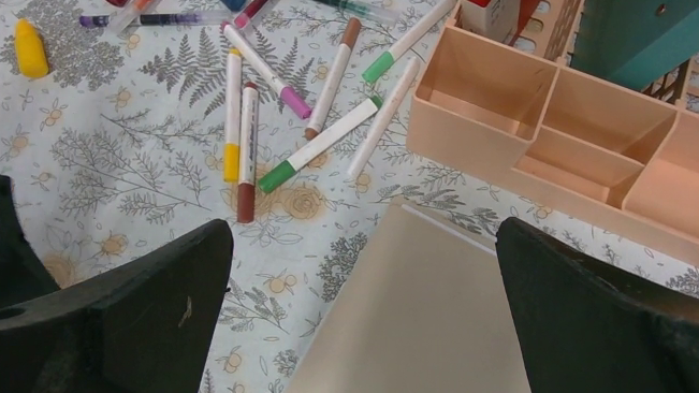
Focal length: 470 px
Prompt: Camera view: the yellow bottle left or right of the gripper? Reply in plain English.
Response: Left, judging by the image.

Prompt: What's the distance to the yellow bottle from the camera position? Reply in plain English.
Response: Maybe 411 mm.

